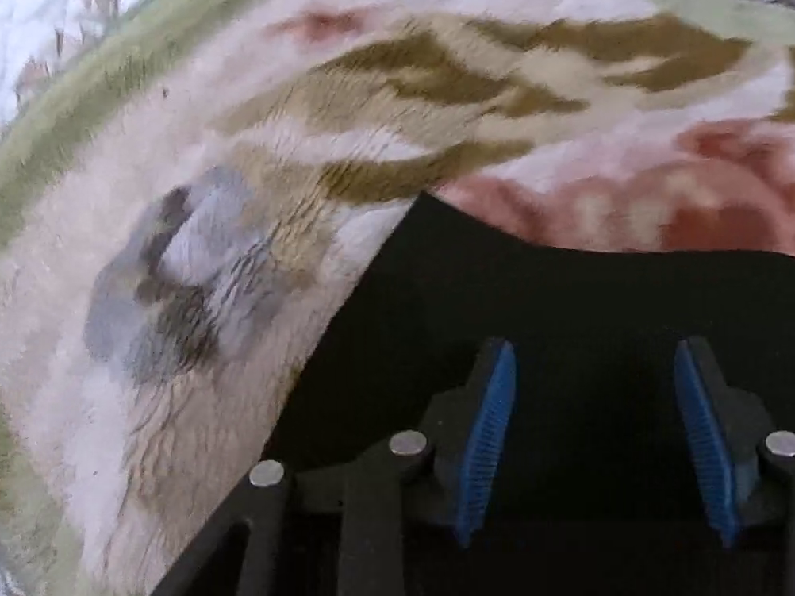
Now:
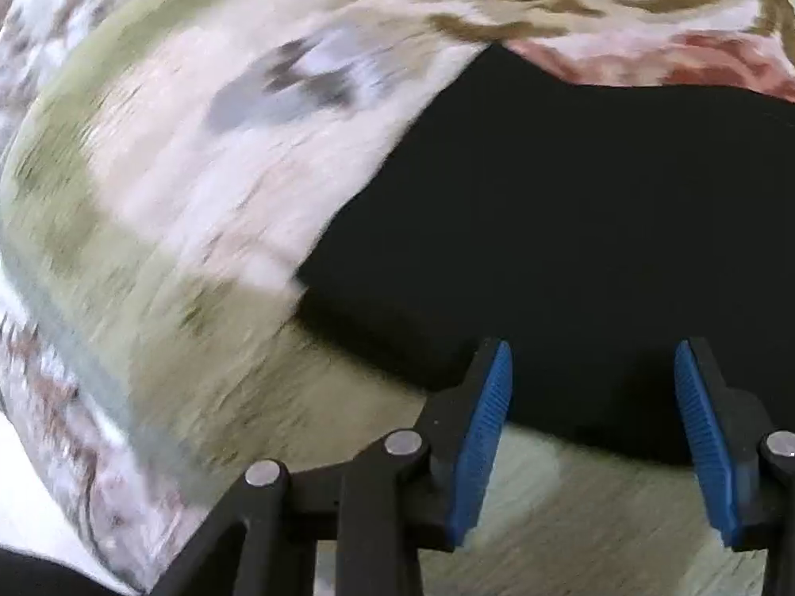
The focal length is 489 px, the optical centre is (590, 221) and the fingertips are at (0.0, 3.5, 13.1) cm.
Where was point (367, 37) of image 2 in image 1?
[249, 205]
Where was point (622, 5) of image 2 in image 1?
[612, 85]
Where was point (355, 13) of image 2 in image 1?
[242, 154]
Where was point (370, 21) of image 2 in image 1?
[255, 171]
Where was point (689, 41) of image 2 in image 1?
[701, 147]
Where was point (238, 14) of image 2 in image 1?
[124, 142]
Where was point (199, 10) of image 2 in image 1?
[79, 145]
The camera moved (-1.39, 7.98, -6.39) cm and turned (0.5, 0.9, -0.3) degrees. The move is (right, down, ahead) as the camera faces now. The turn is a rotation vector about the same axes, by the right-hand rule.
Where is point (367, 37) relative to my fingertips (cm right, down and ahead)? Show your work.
In image 1: (249, 205)
Lens distortion: too large to triangulate
Depth by eye ≈ 19.2 cm
Right of the camera ≈ -10.0 cm
Down from the camera ≈ -8.3 cm
From the fingertips = (right, down, depth) - fingertips = (-10.0, -8.3, 19.2) - (0.0, 3.5, 13.1) = (-10.0, -11.8, 6.1) cm
Between the fingers? no
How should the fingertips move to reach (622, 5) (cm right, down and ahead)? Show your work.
In image 1: (612, 85)
Lens distortion: too large to triangulate
Depth by eye ≈ 31.1 cm
Right of the camera ≈ 2.2 cm
Down from the camera ≈ -14.9 cm
From the fingertips = (right, down, depth) - fingertips = (2.2, -14.9, 31.1) - (0.0, 3.5, 13.1) = (2.2, -18.4, 18.0) cm
Between the fingers? no
